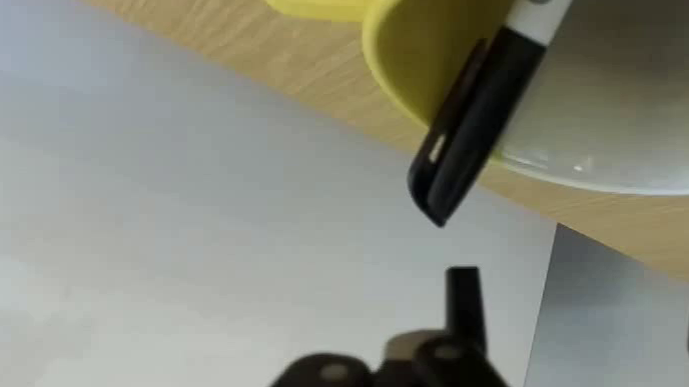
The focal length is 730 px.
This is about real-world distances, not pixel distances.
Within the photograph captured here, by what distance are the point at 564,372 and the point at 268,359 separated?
1.107 feet

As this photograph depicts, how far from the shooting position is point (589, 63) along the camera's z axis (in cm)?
19.8

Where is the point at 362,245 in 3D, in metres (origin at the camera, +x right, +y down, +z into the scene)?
(0.018, 0.050, 0.701)

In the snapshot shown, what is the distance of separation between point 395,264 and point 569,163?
0.527m

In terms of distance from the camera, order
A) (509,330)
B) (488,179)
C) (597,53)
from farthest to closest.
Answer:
1. (509,330)
2. (488,179)
3. (597,53)

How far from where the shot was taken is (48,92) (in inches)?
23.83

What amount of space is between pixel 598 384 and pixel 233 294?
0.390 metres

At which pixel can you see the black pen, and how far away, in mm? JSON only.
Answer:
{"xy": [481, 117], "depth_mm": 163}

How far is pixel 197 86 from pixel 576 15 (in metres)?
0.481

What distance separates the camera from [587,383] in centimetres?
75.4

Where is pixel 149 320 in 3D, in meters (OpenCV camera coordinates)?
(-0.155, 0.104, 0.627)

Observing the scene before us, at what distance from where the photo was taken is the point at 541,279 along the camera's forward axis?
0.774 metres

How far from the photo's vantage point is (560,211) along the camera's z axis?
1.742 ft

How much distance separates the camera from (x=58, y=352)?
0.603m

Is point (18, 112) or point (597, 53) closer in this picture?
point (597, 53)

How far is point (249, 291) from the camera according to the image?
2.162 ft

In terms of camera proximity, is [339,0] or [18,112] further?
[18,112]

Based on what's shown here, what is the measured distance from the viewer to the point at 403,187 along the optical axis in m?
0.718
